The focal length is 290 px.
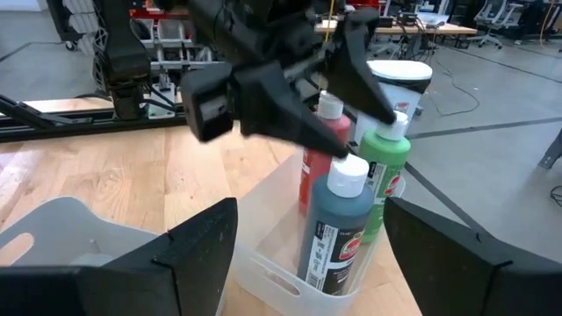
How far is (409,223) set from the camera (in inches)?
3.48

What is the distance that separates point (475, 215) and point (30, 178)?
1905 millimetres

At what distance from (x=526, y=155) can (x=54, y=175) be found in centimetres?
283.0

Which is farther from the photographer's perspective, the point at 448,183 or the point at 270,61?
the point at 448,183

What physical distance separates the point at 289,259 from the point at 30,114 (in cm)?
50.5

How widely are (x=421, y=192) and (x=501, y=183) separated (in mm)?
609

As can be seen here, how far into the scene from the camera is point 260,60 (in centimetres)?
19.9

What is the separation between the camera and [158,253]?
0.064m

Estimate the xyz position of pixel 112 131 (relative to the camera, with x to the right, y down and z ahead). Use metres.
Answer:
(-0.320, -0.054, 0.535)

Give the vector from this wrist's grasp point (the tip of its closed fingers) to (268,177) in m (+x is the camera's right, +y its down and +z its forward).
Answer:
(-0.027, 0.002, 0.220)

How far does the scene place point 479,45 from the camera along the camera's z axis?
5181mm

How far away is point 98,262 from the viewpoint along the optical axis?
30.9 centimetres

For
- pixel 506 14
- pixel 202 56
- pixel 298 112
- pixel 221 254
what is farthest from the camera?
pixel 506 14

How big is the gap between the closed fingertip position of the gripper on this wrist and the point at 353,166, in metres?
0.104

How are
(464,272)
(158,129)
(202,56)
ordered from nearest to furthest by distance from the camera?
1. (464,272)
2. (158,129)
3. (202,56)

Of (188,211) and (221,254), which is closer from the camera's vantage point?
(221,254)

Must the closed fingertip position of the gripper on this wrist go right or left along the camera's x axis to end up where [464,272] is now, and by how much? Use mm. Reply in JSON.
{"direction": "right", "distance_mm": 32}

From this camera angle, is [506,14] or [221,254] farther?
[506,14]

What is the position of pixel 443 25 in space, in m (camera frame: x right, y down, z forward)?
(1.417, -1.183, 2.482)

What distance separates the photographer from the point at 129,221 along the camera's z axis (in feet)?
1.187

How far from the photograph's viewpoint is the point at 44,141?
49.8cm

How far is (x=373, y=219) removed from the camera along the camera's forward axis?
0.320 m

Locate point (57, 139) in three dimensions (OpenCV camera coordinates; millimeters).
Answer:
(-404, -37, 508)

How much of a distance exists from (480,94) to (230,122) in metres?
3.859

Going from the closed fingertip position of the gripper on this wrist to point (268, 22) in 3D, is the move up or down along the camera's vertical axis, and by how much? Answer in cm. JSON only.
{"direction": "up", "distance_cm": 11.7}

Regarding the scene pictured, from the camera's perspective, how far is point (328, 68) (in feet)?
0.795

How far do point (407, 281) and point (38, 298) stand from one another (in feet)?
0.303
